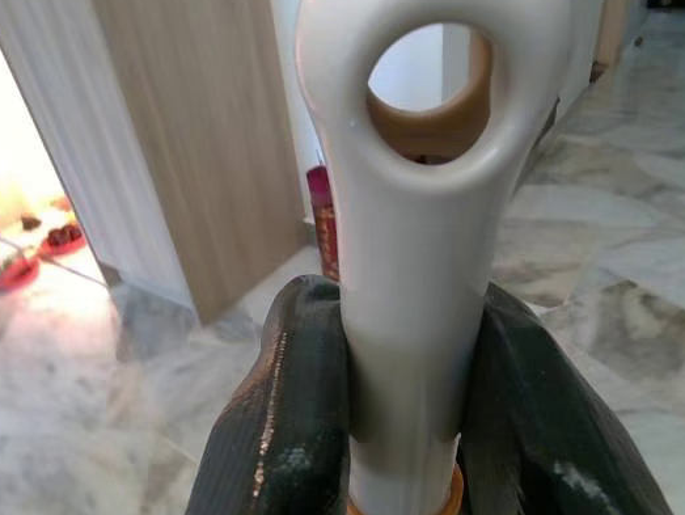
### From this vantage point, how far off is the spot at (439, 358) (inches)? Reply in plain English.
2.9 inches, roughly.

### Measure the straight-line distance from the spot at (578, 321) to the spot at (370, 388). In inches, please. Reply in plain English.
Approximately 47.5 inches.

### Where in the image can you see a broom handle?
(414, 223)

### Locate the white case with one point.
There isn't a white case in this view.

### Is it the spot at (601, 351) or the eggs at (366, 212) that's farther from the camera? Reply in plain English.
The camera can't see the eggs from here.

